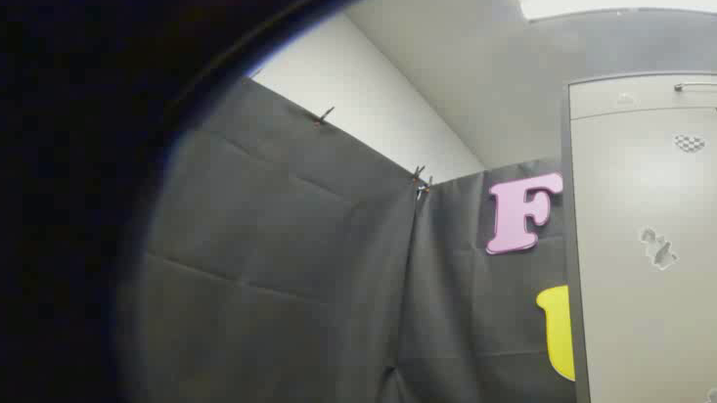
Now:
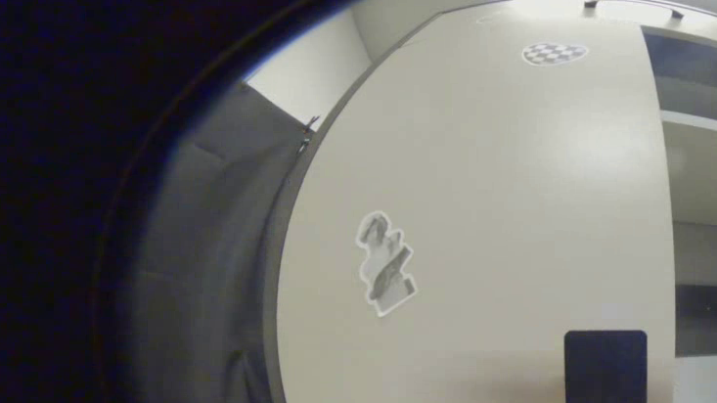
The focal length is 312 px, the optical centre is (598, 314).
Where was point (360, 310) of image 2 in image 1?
[649, 271]
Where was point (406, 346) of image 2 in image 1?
[677, 282]
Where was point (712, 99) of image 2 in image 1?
out of view
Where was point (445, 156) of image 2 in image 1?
[670, 205]
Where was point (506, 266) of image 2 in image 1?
[714, 248]
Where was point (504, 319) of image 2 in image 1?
out of view
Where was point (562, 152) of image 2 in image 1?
out of view
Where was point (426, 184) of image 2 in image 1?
[667, 218]
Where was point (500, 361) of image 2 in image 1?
out of view
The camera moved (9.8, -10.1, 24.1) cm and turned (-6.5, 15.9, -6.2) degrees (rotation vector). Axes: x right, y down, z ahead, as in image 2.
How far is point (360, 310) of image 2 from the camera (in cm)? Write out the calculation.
Match in image 1: (649, 271)
Lens distortion: too large to triangulate
Depth by eye ≈ 13.7 cm
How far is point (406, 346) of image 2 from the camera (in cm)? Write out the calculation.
Match in image 1: (677, 282)
Lens distortion: too large to triangulate
Depth by eye ≈ 13.9 cm
